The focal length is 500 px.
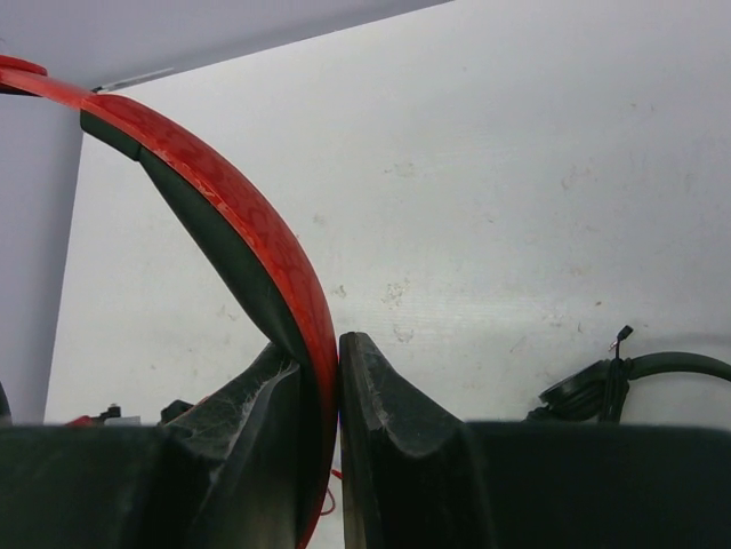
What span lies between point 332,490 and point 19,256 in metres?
0.63

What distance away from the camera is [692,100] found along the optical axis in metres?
0.48

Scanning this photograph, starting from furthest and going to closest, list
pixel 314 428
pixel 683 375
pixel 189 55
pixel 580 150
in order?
pixel 189 55 > pixel 580 150 > pixel 683 375 > pixel 314 428

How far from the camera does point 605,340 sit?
0.47 meters

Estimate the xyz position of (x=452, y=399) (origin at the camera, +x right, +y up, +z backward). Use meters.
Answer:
(0.089, -0.128, -0.517)

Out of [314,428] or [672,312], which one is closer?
[314,428]

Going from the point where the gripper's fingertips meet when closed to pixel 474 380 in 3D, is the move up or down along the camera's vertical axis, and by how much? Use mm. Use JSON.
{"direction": "down", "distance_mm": 90}

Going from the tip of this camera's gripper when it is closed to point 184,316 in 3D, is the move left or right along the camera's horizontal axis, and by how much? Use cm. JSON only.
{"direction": "left", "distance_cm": 24.0}

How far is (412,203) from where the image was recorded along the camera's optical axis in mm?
572

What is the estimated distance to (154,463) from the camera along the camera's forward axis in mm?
31

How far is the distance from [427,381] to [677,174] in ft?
1.01

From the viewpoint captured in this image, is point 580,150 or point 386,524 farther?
point 580,150

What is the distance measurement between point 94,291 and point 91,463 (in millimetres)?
840

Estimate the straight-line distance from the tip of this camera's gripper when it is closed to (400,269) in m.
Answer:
0.42

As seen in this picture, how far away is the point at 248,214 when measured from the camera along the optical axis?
0.348ft

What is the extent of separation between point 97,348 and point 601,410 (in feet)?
2.25

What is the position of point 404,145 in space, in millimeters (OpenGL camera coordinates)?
(46, 151, -589)

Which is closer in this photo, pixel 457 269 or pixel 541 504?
pixel 541 504

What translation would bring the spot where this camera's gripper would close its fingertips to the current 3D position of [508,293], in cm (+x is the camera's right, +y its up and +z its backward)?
(15.8, -0.1, -36.6)

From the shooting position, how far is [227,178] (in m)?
0.11

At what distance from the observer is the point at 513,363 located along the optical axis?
0.50 meters

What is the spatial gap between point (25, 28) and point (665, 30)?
81.8cm

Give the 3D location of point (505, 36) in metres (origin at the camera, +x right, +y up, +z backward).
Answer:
(0.155, 0.266, -0.562)

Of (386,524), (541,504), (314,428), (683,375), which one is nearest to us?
(541,504)

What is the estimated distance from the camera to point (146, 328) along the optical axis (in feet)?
2.30

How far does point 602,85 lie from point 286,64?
0.40 metres

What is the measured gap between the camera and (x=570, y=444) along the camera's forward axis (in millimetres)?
33
